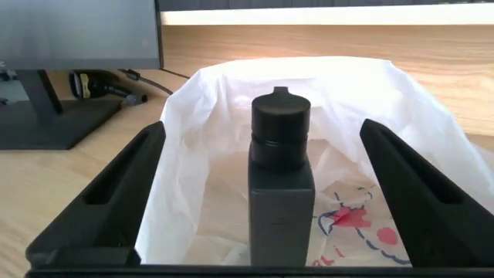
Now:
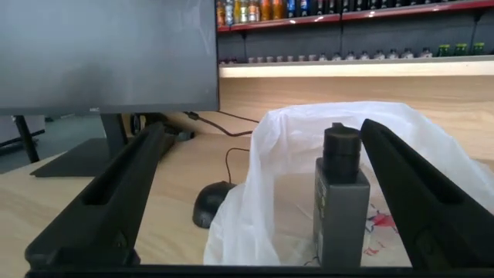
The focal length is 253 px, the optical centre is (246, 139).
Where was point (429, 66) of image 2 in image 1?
[427, 12]
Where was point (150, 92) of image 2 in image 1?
[72, 42]
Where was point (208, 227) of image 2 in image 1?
hidden
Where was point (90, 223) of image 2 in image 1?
on the gripper
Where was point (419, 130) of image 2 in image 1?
[405, 101]
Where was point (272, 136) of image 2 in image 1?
[205, 103]
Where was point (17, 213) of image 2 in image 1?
out of view
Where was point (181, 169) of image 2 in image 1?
[119, 141]
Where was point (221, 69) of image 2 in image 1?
[163, 13]
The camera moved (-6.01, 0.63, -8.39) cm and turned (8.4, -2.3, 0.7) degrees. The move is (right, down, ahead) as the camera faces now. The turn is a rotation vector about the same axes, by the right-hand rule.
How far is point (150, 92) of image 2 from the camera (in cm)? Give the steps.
Match in image 1: (72, 42)
Lens distortion: small
With the camera's turn undone = (72, 42) rotated by (-8.4, 2.3, -0.7) degrees = (93, 86)
Parallax in x = 93 - 150 = -57 px
Pixels from centre = 93 - 246 = -153 px
Depth = (focal length * move right - pixels from centre * move ahead) / parallax = (253 * (-6.01) - (-153) * (-8.39)) / (-57) = (-1520.53 - 1283.67) / (-57) = -2804.2 / (-57) = 49.2 cm
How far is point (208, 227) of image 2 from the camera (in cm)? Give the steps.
Match in image 1: hidden, so can't triangulate
Depth: about 32.2 cm
